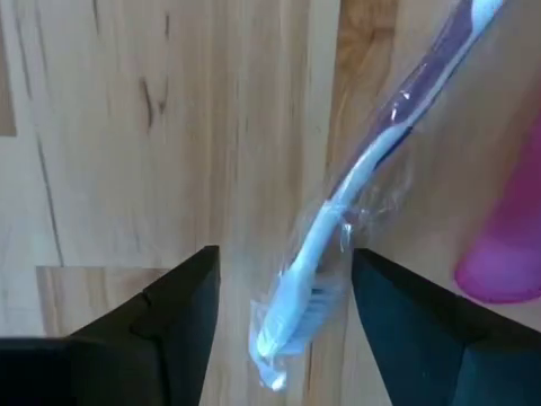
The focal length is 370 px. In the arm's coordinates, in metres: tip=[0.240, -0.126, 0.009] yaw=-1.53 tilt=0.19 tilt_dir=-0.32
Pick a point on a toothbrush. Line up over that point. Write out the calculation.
Toothbrush: pixel (303, 299)
Spot straight below the gripper: (286, 270)
Offset right in the picture: about 0.006 m
Offset up in the picture: about -0.008 m
Picture right, in the arm's axes = (cos(yaw), sin(yaw)) = (cos(-1.53), sin(-1.53)) = (0.041, -0.999)
Picture up, in the arm's axes = (-sin(yaw), cos(yaw)) = (0.999, 0.041)
Move = offset right * picture right + offset up * picture up = 0.006 * (0.041, -0.999) + (-0.008) * (0.999, 0.041) = (-0.008, -0.006) m
Goal = tip + move = (0.240, -0.126) + (-0.008, -0.006) = (0.232, -0.132) m
Length of the move = sqrt((-0.008)^2 + (-0.006)^2) = 0.010 m
Lined up before moving (within 0.02 m)? 0.010 < 0.02, so yes
